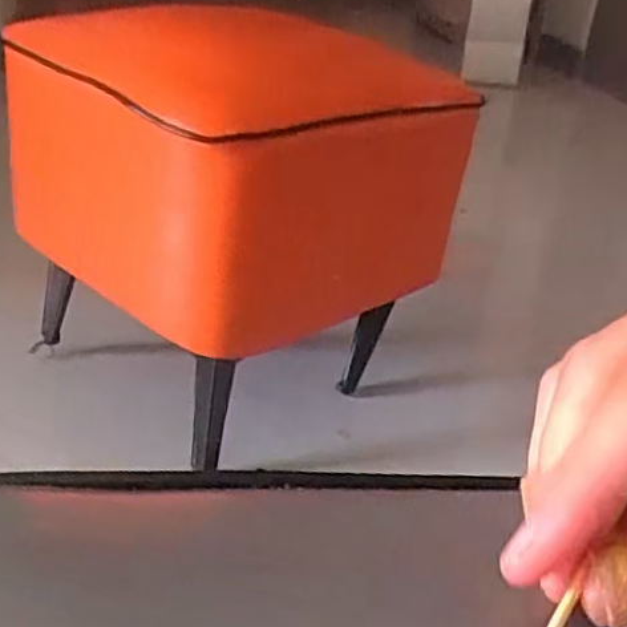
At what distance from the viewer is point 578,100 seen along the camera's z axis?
1769 millimetres

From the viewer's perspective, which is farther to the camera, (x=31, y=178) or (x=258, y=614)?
(x=31, y=178)

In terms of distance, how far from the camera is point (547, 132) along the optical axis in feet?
5.877

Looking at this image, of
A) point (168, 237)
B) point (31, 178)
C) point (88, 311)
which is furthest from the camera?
point (88, 311)

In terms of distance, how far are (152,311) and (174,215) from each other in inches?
3.20

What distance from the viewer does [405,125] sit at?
570mm

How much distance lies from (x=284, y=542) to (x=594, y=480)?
0.099m

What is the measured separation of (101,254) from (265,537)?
396mm

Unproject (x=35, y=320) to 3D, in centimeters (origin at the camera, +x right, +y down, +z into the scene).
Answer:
(-25.9, 0.7, 77.5)

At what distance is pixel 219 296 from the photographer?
0.532m

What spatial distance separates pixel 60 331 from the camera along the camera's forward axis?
753 mm

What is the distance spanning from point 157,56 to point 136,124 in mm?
68

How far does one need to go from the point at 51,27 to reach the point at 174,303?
0.215 metres

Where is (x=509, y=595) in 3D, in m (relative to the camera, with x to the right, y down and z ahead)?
(0.051, 0.073, 0.210)

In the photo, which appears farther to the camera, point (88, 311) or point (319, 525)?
point (88, 311)

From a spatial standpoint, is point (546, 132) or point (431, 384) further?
point (546, 132)

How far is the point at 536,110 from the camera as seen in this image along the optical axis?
5.741ft

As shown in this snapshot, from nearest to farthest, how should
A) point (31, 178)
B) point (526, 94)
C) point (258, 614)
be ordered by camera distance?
1. point (258, 614)
2. point (31, 178)
3. point (526, 94)

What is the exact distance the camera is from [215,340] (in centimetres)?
55.5

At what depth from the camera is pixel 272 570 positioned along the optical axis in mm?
214

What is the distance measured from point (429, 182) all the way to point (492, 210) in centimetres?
121.1

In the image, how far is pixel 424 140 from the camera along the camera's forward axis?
587mm

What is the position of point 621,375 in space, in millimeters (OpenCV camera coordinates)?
(57, 11, 152)
